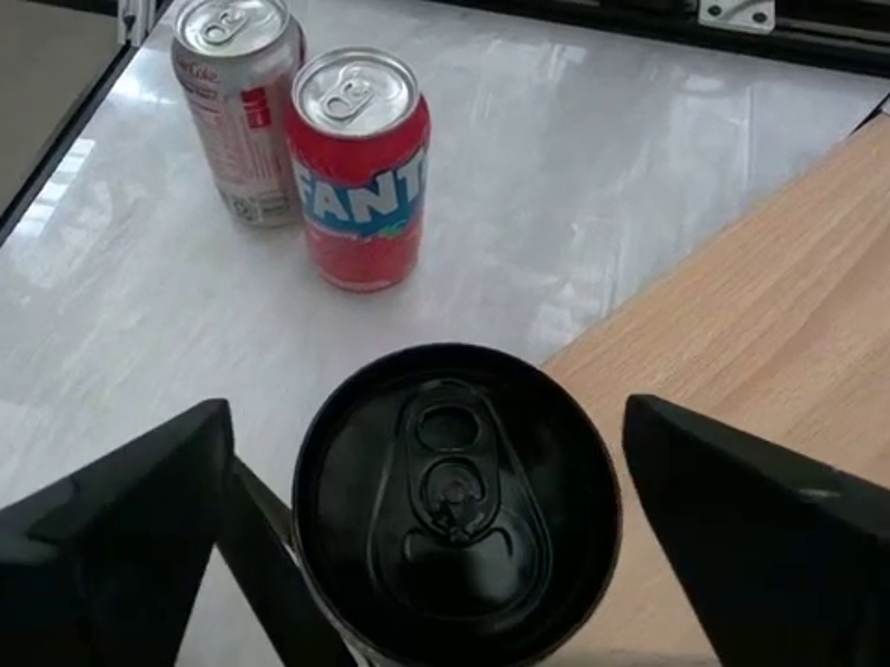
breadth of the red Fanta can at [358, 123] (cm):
5.9
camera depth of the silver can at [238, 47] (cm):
26.6
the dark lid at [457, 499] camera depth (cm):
10.2
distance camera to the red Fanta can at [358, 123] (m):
0.244
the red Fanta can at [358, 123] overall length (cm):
12.2
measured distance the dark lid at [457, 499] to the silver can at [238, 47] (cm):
23.8
